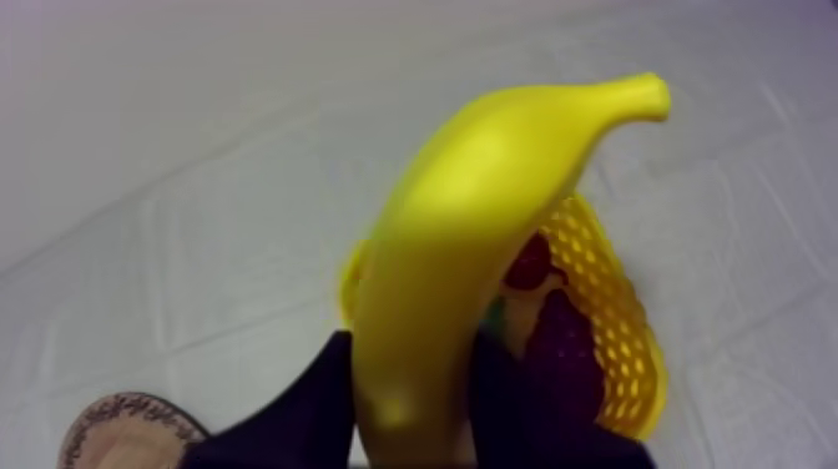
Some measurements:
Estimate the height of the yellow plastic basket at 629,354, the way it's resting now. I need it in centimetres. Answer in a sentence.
The yellow plastic basket at 629,354 stands 9.7 centimeters high.
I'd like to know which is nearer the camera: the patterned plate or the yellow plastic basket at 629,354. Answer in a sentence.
When the patterned plate and the yellow plastic basket at 629,354 are compared by distance to the camera, the closer is the yellow plastic basket.
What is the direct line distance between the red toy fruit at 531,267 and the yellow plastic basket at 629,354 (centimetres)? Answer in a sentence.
The distance from the red toy fruit at 531,267 to the yellow plastic basket at 629,354 is 10.0 centimeters.
